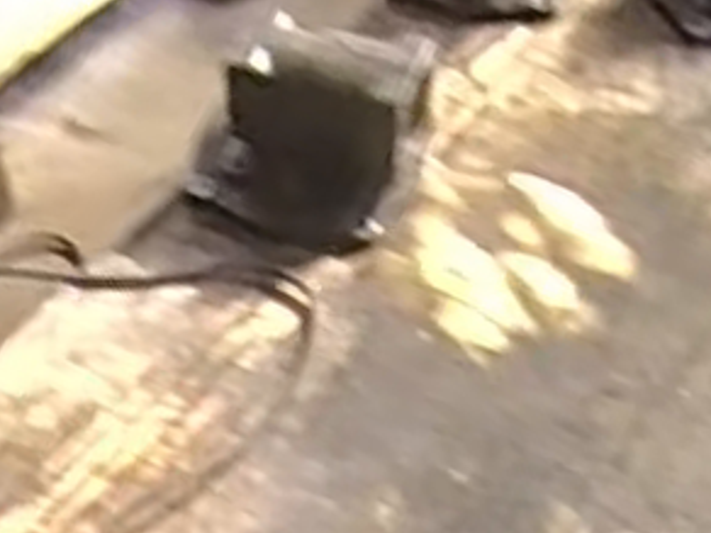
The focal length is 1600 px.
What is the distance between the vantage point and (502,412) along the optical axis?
99.1cm

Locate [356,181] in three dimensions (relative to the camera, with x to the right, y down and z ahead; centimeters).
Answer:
(0.1, -5.7, 106.9)

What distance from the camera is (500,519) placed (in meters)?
0.939

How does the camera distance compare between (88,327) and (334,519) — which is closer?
(334,519)

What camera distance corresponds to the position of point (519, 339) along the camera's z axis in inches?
40.52

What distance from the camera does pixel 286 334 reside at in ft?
3.394

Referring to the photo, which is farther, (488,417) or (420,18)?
(420,18)

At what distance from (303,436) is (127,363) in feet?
0.406

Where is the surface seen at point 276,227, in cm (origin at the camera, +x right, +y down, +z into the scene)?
(-5.2, -2.6, 108.4)

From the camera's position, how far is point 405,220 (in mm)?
1107

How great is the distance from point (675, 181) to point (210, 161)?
328mm

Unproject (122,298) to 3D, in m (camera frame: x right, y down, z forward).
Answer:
(-0.149, 0.020, 1.063)

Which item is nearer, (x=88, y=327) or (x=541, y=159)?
(x=88, y=327)

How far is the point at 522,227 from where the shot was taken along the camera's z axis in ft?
3.610

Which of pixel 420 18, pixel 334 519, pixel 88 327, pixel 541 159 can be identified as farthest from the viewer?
pixel 420 18

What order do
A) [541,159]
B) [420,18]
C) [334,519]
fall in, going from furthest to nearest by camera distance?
1. [420,18]
2. [541,159]
3. [334,519]

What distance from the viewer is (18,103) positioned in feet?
4.532

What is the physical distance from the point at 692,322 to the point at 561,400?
113mm

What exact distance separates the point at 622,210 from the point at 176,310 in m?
0.314

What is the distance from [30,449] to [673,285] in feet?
1.388

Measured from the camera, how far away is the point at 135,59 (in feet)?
4.816

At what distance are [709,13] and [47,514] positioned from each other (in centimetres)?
65.5

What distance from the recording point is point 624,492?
3.131ft
